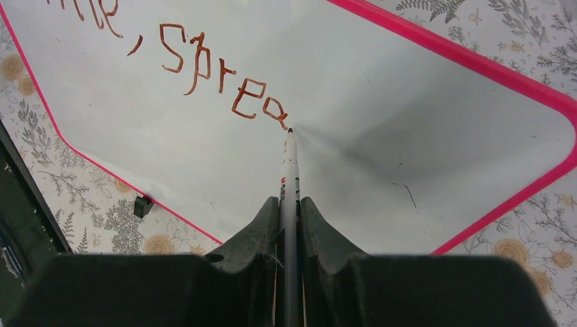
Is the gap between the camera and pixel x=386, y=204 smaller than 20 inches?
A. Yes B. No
A

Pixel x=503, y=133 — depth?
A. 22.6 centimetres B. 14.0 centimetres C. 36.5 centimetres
B

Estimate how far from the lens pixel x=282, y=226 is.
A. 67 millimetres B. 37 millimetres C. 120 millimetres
C

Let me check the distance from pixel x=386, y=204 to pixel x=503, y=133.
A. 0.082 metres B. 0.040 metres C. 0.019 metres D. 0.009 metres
A

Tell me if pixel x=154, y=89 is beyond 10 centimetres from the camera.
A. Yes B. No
A

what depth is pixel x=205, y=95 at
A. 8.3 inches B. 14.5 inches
A

